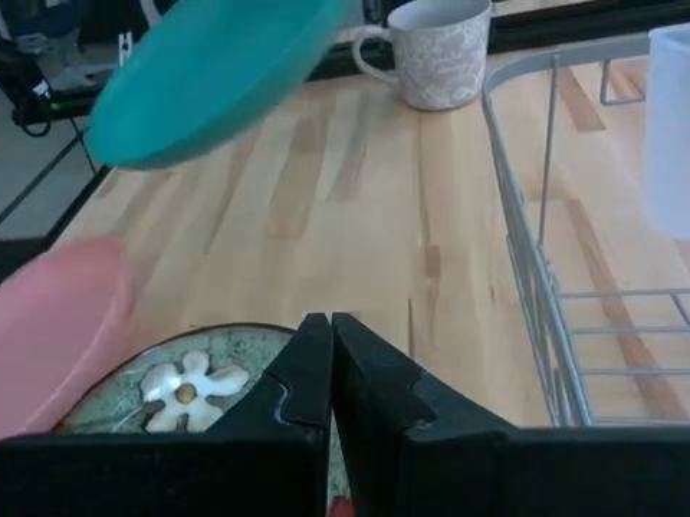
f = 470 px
Can you see a flowered plate? True or false?
True
